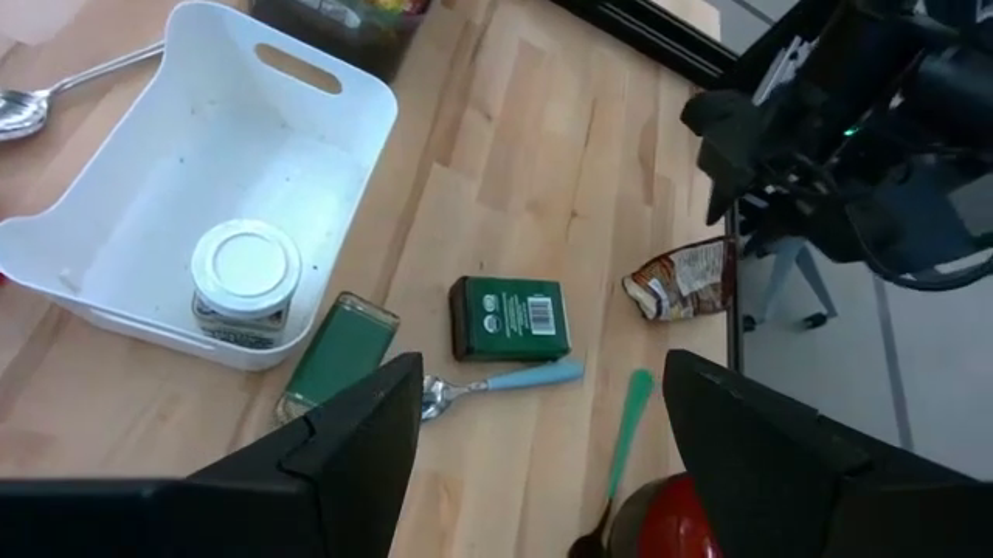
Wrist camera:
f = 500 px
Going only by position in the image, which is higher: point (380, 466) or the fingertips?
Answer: In the image, the fingertips appear higher than point (380, 466).
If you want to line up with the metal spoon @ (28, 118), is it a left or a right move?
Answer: Left for the metal spoon @ (28, 118).
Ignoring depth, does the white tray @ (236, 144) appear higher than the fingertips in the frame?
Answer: Yes.
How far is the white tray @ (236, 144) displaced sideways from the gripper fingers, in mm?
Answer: From here, 198 mm to the left.
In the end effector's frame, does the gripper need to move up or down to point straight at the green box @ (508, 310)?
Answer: The gripper should go down.
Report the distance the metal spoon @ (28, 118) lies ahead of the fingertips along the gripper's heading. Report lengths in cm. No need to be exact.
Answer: 22 cm forward.
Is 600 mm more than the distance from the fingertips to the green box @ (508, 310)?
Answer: yes
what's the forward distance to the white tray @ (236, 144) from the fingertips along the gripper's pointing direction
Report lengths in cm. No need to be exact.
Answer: About 27 cm, forward only.
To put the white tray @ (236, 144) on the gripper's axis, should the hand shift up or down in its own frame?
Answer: Move the gripper up.
